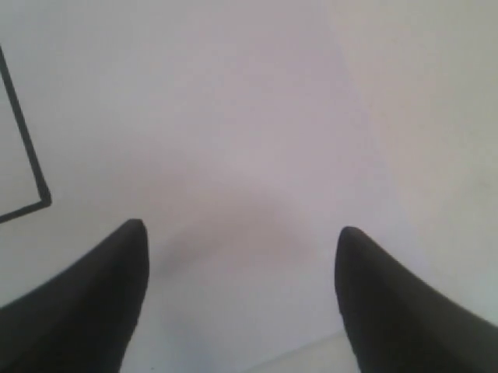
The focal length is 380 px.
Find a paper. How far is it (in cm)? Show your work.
Pixel: (208, 120)
Edge pixels: (50, 186), (393, 186)
Size in the image = 393 - 50 = 343 px
Physical size ≈ 12.9 cm
Depth = focal length · physical size / size in the image = 380 · 12.9 / 343 = 14.3 cm
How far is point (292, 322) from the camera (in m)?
0.140
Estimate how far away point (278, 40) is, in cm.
15.4
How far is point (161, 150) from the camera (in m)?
0.146
